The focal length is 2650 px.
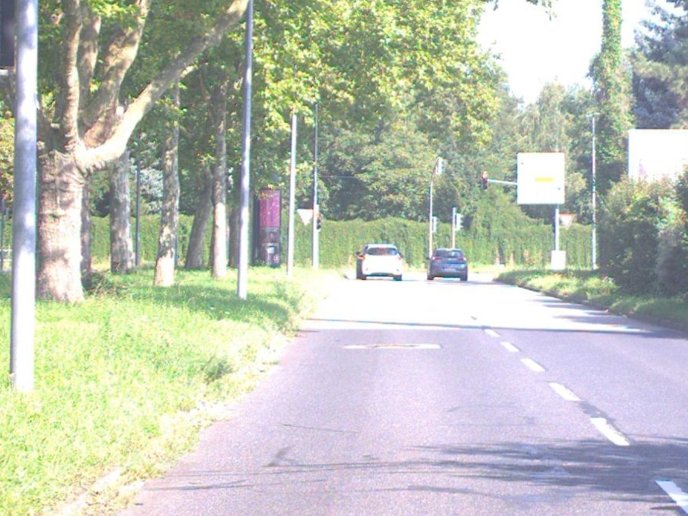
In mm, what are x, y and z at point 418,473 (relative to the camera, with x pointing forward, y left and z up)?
(16896, -475, -1370)

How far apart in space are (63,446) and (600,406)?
916cm

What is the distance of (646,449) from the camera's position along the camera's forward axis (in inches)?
739

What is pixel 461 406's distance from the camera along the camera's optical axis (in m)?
23.5

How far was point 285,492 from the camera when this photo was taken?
15633mm

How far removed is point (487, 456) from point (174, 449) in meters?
2.18

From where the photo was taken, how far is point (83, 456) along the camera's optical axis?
15330 millimetres

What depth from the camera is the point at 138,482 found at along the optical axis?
15470 mm

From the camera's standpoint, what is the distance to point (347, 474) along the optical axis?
55.6 ft

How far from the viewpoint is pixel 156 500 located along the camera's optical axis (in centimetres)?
1519

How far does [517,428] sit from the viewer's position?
67.6ft

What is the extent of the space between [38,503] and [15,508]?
42 cm

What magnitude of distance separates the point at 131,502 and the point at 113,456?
1.12 meters

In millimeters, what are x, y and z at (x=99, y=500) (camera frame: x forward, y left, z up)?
(14870, 1364, -1346)

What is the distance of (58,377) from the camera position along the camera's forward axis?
2001 centimetres

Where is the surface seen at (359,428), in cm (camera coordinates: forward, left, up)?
(2052, -12, -131)
